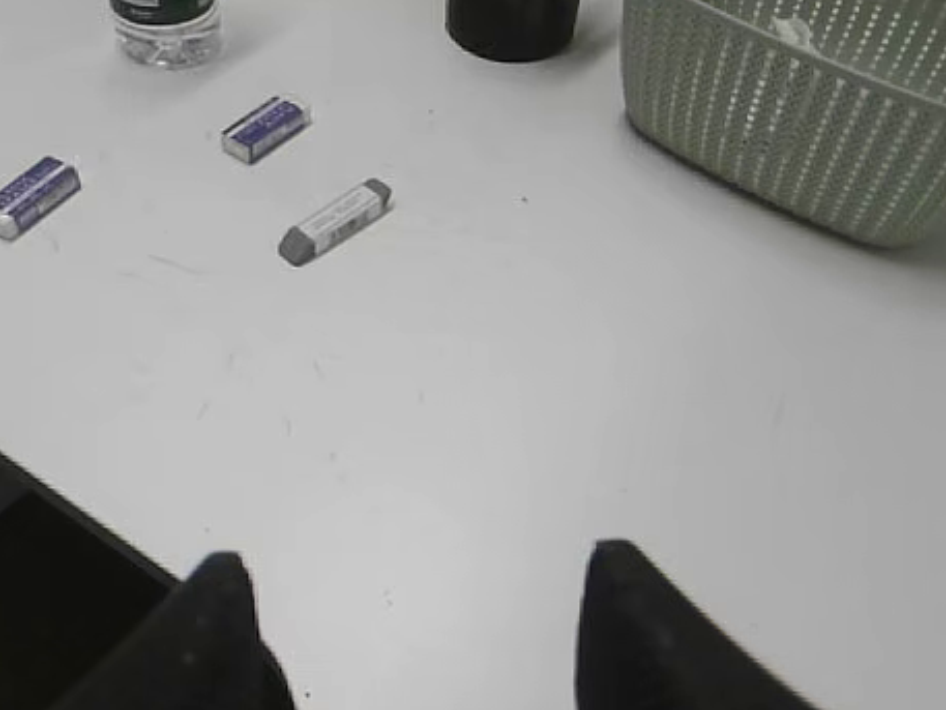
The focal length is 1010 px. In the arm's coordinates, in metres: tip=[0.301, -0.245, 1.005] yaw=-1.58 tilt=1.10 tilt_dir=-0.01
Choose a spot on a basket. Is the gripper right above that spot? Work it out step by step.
Basket: pixel (864, 92)
Going straight down, the gripper lands: below the image
Gap right in the image ≈ 0.194 m
Gap up in the image ≈ 0.319 m
Image right, in the arm's axes = (cos(yaw), sin(yaw)) = (cos(-1.58), sin(-1.58)) = (-0.009, -1.000)
Image up, in the arm's axes = (-sin(yaw), cos(yaw)) = (1.000, -0.009)
Move = gap right × image right + gap up × image up = 0.194 × (-0.009, -1.000) + 0.319 × (1.000, -0.009) = (0.317, -0.197) m
Target = tip + move = (0.301, -0.245) + (0.317, -0.197) = (0.618, -0.442) m
Length of the move = √(0.317² + (-0.197)²) = 0.373 m
Lined up (within 0.02 m)? 0.373 ≥ 0.02, so no
